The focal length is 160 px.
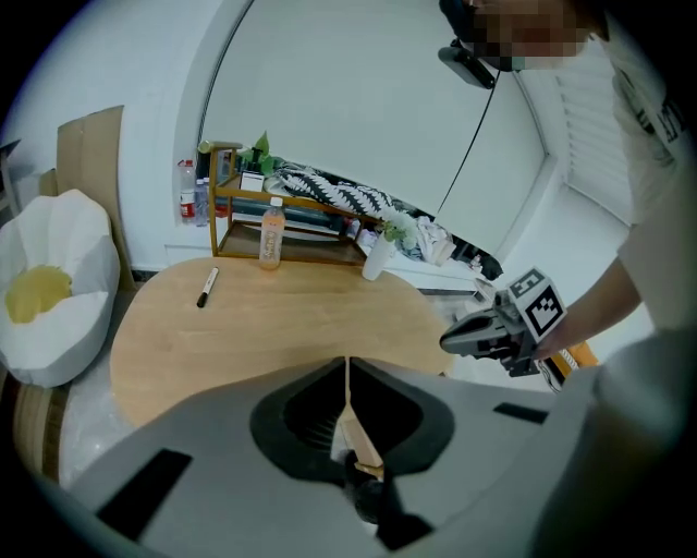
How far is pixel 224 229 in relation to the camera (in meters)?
0.753

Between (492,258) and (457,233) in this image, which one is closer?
(457,233)

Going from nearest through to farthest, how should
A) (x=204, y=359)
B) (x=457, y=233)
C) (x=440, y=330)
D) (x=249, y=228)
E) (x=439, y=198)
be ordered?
(x=204, y=359) < (x=440, y=330) < (x=249, y=228) < (x=439, y=198) < (x=457, y=233)

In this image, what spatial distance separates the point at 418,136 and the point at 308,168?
0.835 m

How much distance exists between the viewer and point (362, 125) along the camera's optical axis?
737 mm

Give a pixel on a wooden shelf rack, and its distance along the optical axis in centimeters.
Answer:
(290, 217), 107.6 centimeters

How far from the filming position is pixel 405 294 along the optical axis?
666mm

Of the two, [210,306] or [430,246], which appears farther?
[430,246]

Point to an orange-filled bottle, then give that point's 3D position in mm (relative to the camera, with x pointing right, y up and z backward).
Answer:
[271,238], at (-215, 113, -435)

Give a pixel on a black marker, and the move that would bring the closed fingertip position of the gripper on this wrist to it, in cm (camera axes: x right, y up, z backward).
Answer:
(207, 284), offset (-37.0, 3.5, -24.1)

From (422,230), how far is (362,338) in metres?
1.168

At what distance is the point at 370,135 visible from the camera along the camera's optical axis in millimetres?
786

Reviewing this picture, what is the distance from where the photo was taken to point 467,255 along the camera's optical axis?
6.976 ft

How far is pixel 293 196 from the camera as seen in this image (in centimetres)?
48.4

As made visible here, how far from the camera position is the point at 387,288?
658 mm

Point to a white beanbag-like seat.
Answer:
[49, 289]

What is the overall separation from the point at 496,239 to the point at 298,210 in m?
2.632

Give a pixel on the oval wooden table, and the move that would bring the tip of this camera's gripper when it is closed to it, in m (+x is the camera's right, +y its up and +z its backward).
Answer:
(305, 316), offset (-0.117, -0.046, -0.300)

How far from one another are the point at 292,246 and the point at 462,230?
1.750 m

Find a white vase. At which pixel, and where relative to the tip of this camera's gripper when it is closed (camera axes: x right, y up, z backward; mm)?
(377,257), offset (102, 129, -498)

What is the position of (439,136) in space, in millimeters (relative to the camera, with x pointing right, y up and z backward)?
(648, 1004, -868)

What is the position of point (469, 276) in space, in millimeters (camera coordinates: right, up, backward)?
(1583, 23, -1863)

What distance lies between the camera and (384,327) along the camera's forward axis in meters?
0.472
